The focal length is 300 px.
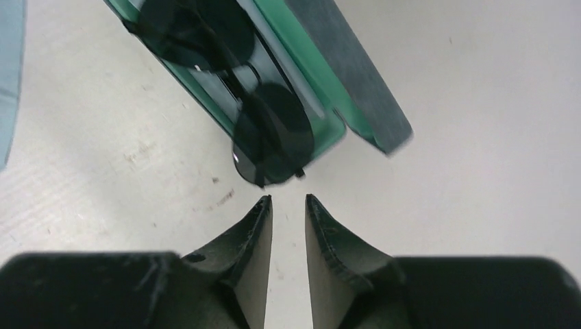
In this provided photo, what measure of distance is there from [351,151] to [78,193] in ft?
0.667

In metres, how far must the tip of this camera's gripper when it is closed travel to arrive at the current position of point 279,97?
0.063

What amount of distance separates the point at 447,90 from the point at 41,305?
247mm

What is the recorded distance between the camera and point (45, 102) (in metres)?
0.192

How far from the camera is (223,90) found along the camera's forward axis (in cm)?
19.4

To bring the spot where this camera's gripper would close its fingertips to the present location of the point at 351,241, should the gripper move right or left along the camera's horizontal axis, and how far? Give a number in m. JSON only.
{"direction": "right", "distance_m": 0.020}

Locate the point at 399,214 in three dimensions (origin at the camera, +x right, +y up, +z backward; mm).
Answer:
(95, -40, -249)

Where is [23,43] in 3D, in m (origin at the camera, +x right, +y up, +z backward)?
(-0.160, 0.075, -0.180)

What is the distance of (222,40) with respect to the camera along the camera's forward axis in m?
0.165

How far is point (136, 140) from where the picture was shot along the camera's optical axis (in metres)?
0.206

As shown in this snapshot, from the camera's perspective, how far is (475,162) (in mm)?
240

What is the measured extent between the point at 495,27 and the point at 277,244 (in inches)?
9.03

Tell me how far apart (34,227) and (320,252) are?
0.794ft

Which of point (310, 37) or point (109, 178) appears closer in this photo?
point (310, 37)

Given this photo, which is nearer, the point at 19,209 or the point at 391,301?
the point at 391,301

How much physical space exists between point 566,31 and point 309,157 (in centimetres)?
21.3

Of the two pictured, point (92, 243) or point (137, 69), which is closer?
point (137, 69)

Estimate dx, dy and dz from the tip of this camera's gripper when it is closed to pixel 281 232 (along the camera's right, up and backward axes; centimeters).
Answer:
(-0.3, -3.6, -9.4)

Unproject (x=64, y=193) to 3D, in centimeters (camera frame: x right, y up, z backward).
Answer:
(-16.1, -1.9, -21.3)

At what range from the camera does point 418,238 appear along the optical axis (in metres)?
0.259

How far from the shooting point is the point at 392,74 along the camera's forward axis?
0.208m

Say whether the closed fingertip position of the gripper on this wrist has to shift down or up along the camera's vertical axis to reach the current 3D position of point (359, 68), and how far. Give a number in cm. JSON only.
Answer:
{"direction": "up", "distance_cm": 5.9}

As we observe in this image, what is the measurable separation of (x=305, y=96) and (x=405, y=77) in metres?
0.077

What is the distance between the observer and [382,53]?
0.665ft

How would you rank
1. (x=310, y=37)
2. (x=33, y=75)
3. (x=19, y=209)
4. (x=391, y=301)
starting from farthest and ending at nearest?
(x=19, y=209) → (x=33, y=75) → (x=310, y=37) → (x=391, y=301)

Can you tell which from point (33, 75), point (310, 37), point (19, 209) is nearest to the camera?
point (310, 37)

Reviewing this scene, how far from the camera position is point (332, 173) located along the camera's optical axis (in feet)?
0.755
